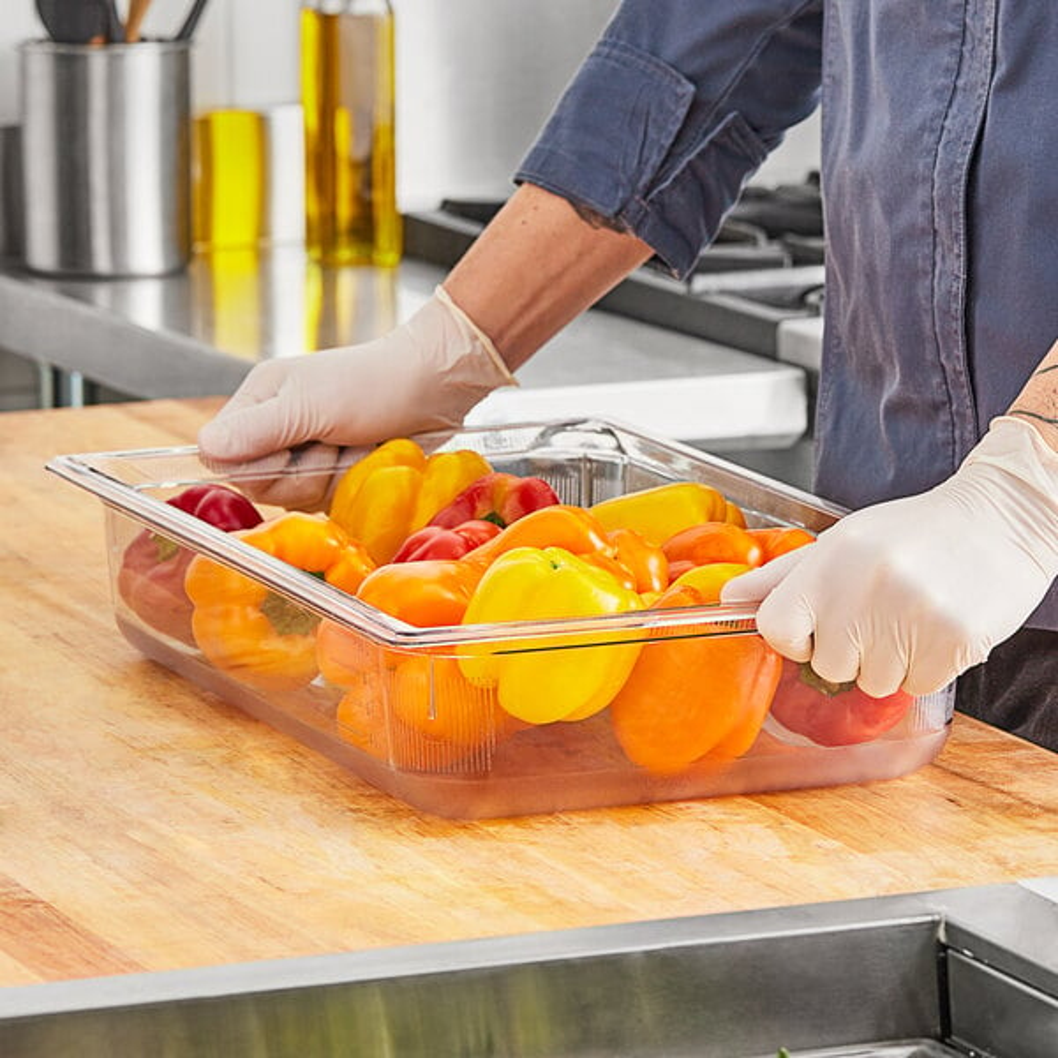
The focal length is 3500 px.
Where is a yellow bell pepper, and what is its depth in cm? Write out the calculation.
Pixel: (549, 658)
Edges: (529, 547), (566, 718)
Apparent size = sqrt((566 - 529)^2 + (718 - 547)^2) = 175 px
True size: about 8.7 cm
Distance from the camera = focal length * true size / apparent size = 3500 * 8.7 / 175 = 174.0 cm
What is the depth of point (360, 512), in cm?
205.7
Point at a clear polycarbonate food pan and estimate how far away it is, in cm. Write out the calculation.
Pixel: (459, 674)
Edges: (113, 568), (946, 730)
Apparent size = sqrt((946 - 113)^2 + (730 - 568)^2) = 849 px
True size: about 43.5 cm
Distance from the camera = focal length * true size / apparent size = 3500 * 43.5 / 849 = 179.3 cm
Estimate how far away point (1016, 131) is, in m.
2.044
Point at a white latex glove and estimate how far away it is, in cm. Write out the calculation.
Pixel: (353, 401)
Edges: (205, 461), (491, 344)
Apparent size = sqrt((491 - 205)^2 + (461 - 344)^2) = 309 px
True size: about 20.0 cm
Distance from the camera = focal length * true size / apparent size = 3500 * 20.0 / 309 = 226.5 cm
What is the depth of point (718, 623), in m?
1.764
